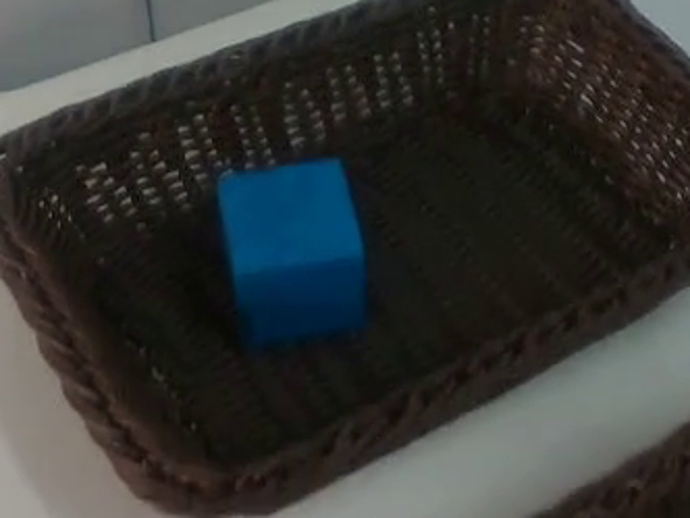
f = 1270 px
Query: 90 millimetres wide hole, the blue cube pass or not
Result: Yes
